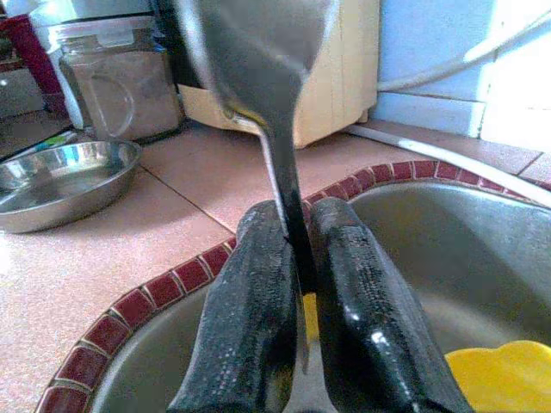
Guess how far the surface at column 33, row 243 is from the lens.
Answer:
268 mm.
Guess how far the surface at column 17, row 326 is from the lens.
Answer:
192 mm.
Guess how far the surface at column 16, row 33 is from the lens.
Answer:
552 mm.
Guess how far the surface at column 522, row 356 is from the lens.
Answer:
232 mm.
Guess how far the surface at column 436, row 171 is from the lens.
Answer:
303 mm.
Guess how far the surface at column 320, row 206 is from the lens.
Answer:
89 mm.
